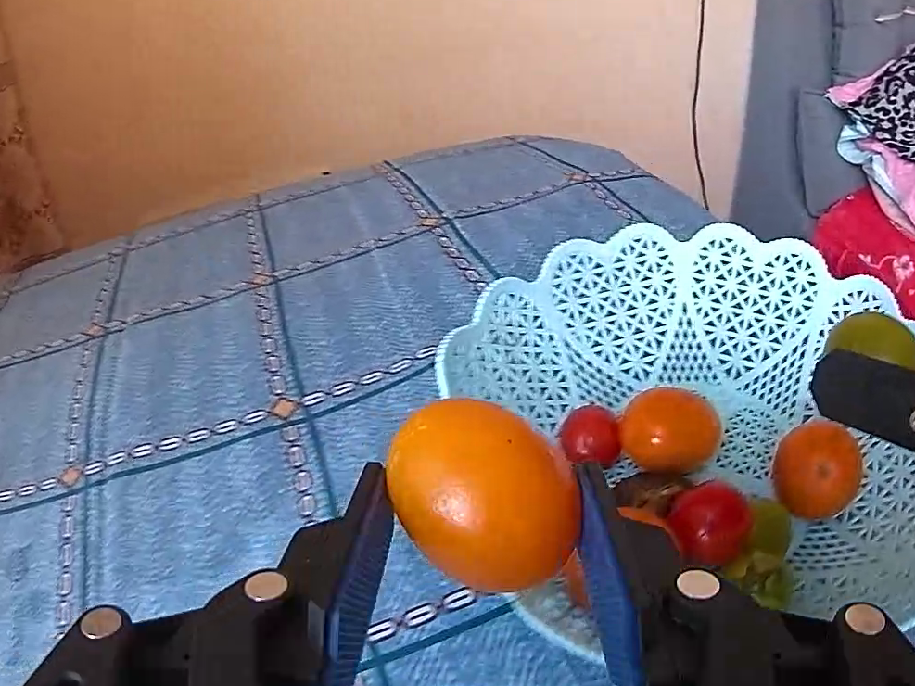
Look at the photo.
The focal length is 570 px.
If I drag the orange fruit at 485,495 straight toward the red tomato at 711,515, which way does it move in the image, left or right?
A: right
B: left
A
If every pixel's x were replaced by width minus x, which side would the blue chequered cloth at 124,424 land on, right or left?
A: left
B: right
B
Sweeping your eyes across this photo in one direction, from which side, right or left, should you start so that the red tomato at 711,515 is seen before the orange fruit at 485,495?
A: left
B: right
B
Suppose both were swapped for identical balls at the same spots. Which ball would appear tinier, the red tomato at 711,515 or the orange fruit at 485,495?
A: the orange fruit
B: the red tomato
B
